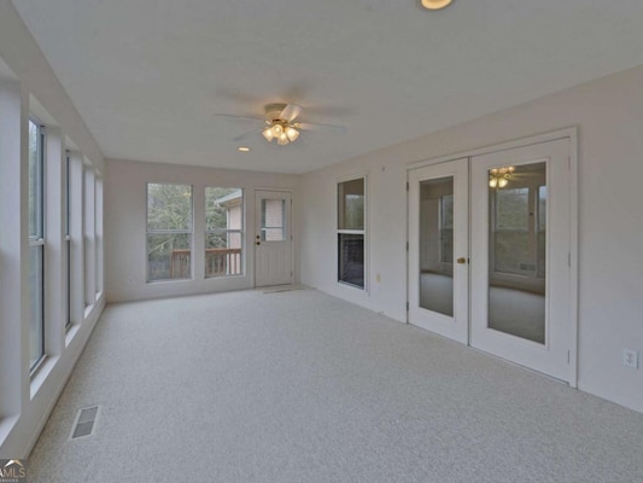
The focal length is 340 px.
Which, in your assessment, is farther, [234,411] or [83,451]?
[234,411]

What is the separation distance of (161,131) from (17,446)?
3209mm

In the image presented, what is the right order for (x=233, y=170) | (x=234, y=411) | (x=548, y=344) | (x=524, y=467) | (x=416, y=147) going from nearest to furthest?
(x=524, y=467)
(x=234, y=411)
(x=548, y=344)
(x=416, y=147)
(x=233, y=170)

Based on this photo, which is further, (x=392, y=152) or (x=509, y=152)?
(x=392, y=152)

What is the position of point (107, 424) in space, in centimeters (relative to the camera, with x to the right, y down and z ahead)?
(-137, 118, 227)

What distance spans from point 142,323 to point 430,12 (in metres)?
4.59

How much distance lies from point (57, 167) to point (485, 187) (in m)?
3.72

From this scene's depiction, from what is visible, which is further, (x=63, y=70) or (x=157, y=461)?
(x=63, y=70)

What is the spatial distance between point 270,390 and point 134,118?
302 cm

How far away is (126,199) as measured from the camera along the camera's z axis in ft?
19.0

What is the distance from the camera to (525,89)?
264cm

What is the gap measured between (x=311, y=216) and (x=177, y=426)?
4944 mm

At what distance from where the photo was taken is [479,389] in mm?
2601

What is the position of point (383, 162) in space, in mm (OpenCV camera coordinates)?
(889, -1127, 4751)

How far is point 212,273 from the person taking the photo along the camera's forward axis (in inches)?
260

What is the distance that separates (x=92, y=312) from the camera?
422 cm

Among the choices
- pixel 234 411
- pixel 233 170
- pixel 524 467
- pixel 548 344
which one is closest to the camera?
pixel 524 467

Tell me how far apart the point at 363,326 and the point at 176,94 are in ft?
10.5

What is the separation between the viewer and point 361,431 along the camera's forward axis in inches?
82.7

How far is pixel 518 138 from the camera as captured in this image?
2.97 meters

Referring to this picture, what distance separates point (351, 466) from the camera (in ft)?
5.90

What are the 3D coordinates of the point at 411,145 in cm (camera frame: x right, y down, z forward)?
(116, -122, 422)

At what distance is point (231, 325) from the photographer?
4.35 meters
